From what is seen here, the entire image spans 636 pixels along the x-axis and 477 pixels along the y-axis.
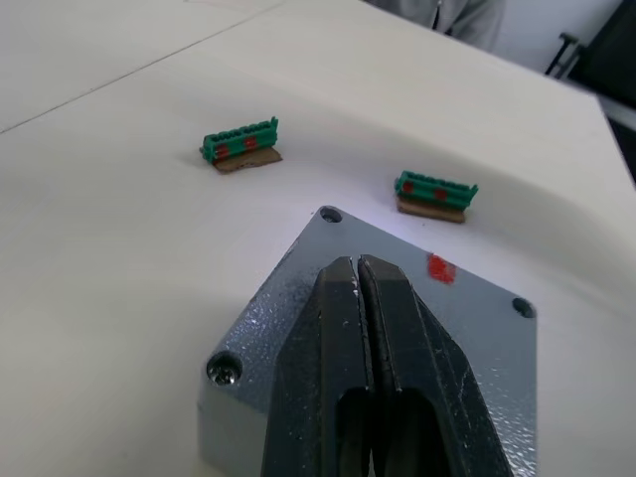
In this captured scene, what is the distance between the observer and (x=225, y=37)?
12.28 inches

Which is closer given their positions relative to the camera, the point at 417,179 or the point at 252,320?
the point at 252,320

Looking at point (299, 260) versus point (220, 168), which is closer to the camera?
point (299, 260)

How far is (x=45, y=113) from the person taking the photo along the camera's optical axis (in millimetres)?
192

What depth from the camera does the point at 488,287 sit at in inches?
5.27

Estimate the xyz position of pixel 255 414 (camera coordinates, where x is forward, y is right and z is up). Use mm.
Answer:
(80, -13, -37)

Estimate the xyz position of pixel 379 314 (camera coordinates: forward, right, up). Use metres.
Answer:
(0.068, 0.010, -0.013)

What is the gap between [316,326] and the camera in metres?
0.066

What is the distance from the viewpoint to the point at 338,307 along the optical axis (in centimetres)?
6.9

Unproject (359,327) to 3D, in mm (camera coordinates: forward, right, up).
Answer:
(65, 7, -15)

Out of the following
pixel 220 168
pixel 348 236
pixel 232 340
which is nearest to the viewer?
pixel 232 340

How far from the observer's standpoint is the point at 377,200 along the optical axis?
0.218 m

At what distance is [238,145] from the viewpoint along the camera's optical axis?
202mm

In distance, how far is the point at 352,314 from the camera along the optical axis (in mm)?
68

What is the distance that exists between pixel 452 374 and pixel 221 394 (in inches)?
1.89

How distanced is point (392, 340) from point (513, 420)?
62 mm

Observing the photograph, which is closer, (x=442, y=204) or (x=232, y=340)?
(x=232, y=340)

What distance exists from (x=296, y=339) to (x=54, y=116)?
0.196 m

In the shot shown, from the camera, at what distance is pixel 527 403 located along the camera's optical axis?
10.3 cm

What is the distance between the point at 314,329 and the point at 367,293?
0.047 ft

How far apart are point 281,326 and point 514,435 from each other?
0.210 feet

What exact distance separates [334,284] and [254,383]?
0.095ft

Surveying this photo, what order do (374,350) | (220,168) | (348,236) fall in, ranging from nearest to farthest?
(374,350) → (348,236) → (220,168)
